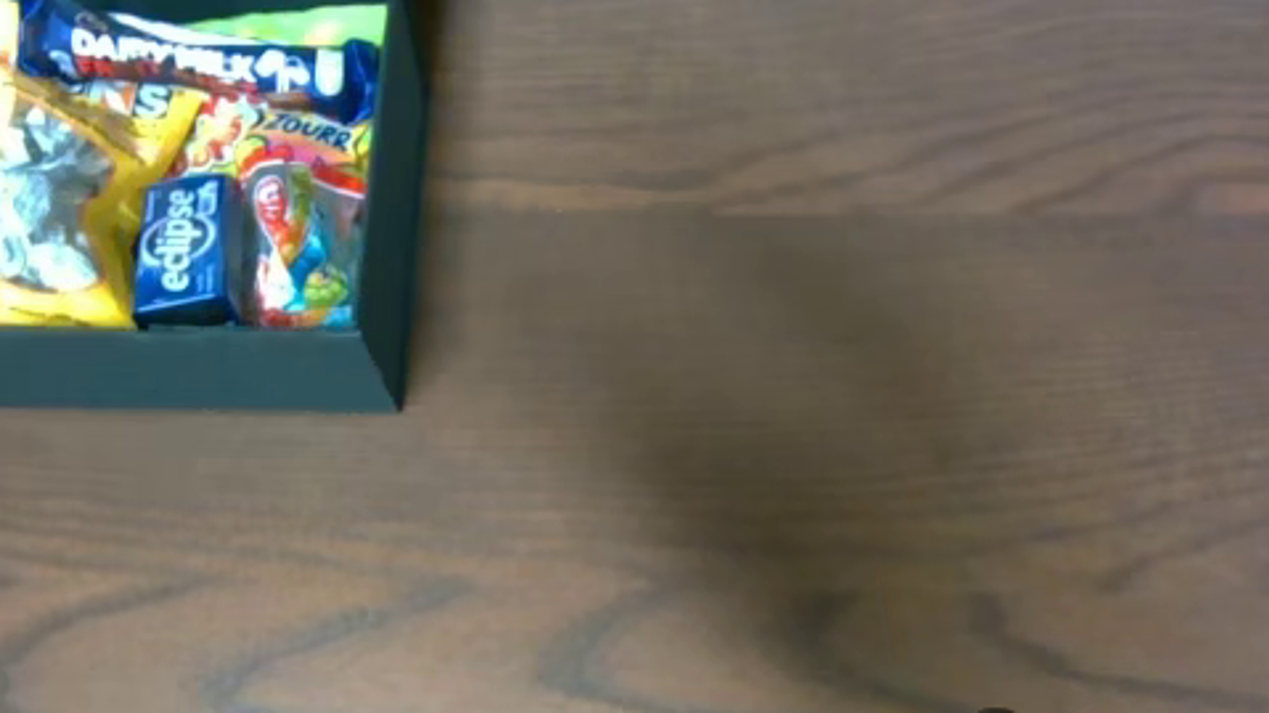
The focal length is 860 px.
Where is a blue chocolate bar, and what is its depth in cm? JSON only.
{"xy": [186, 292], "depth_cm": 33.3}
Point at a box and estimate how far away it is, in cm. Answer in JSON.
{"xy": [215, 367], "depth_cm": 33.7}
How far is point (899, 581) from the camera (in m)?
0.347
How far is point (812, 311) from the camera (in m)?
0.387
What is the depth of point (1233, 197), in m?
0.397
